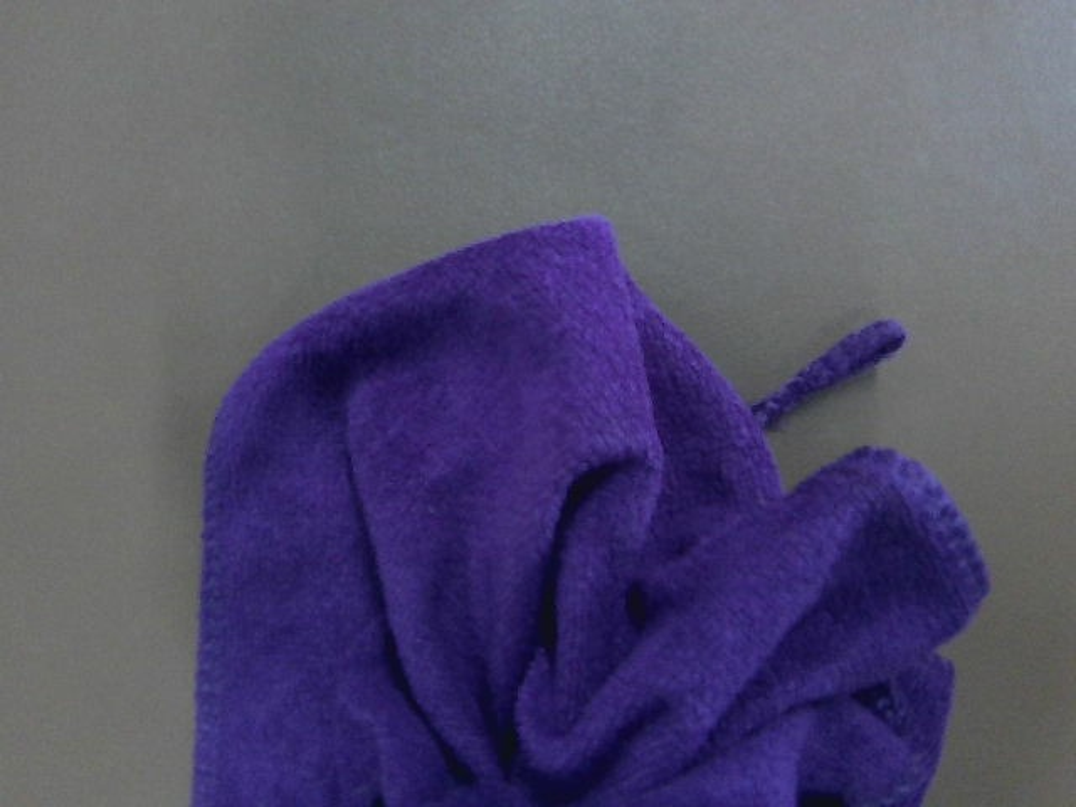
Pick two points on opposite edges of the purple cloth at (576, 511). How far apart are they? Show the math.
Physical size ≈ 13.1 cm
Endpoints: (204, 511), (957, 511)
Size in pixels = 957 − 204 = 753 px
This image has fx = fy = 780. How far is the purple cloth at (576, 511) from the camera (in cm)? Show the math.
Distance from the camera = focal length × physical size ÷ size in pixels = 780 × 13.1 ÷ 753 = 13.6 cm
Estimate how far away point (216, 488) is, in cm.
14.3
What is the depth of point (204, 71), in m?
0.163
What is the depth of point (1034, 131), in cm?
17.5
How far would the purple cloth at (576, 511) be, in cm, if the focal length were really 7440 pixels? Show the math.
Distance from the camera = focal length × physical size ÷ size in pixels = 7440 × 13.1 ÷ 753 = 129.4 cm
